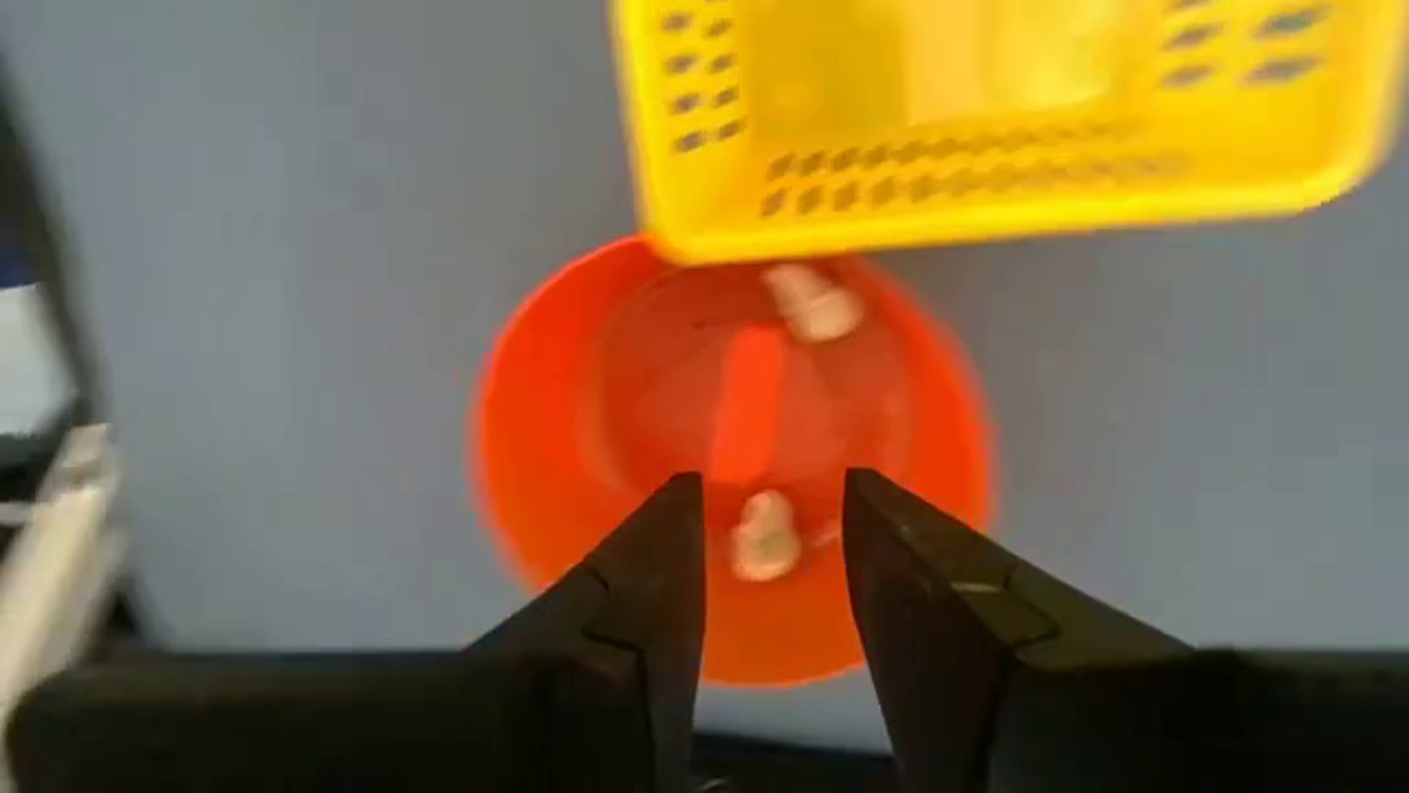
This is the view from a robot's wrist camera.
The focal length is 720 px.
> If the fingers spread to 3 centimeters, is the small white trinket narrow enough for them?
Yes
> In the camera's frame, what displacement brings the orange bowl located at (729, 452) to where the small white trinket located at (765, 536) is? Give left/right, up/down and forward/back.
Right 1.0 centimeters, then down 2.3 centimeters, then back 0.4 centimeters
